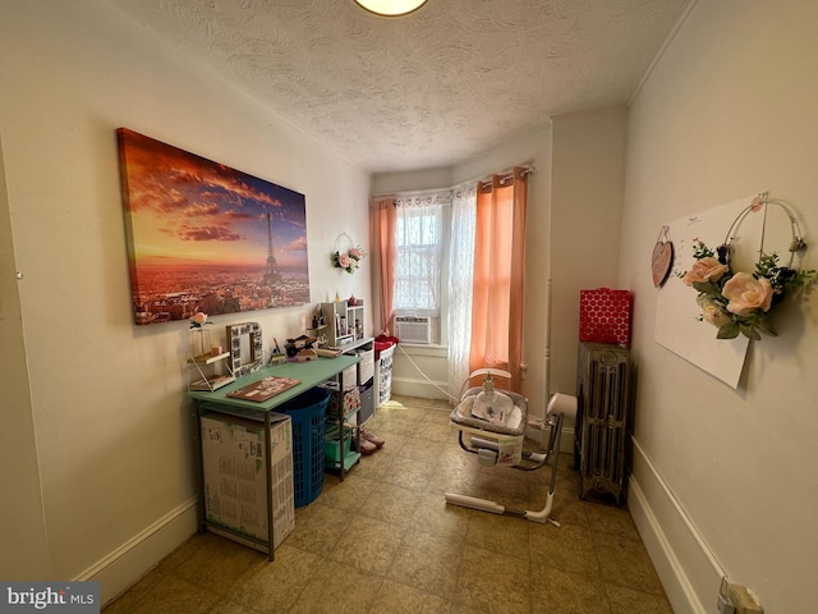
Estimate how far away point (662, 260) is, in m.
1.556
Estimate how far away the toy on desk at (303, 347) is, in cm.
226.8
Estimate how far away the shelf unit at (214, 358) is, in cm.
167.4
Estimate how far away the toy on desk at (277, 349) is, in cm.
218.9
